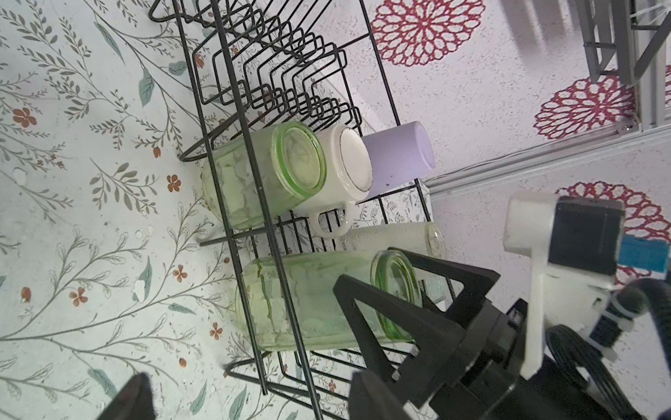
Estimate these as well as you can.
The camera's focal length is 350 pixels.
Prompt: I need to know if point (217, 69) is closer than 60 centimeters to the camera.
Response: yes

Prompt: Checking: how far is point (217, 69) from point (568, 35), in cm? Roughly is fine. Tell me briefly.
Response: Estimated: 59 centimeters.

Prompt: Tell me if point (568, 35) is farther away than point (533, 419).
Response: yes

Prompt: depth from camera for point (160, 120)
In cm, please. Roughly is fine. Tell me briefly.
Response: 31 centimeters, roughly.

Prompt: depth from camera for point (29, 192)
In cm, please. Roughly is fine. Answer in a sentence.
Response: The depth is 20 centimeters.

Prompt: Please report the distance between the lens and point (590, 290). In cm, please. Roughly is fine. Tell me briefly.
Response: About 22 centimeters.

Prompt: How far into the scene is point (565, 310), counting from the camera, in cm? Roughly is fine. Tell me briefly.
Response: Looks like 22 centimeters.

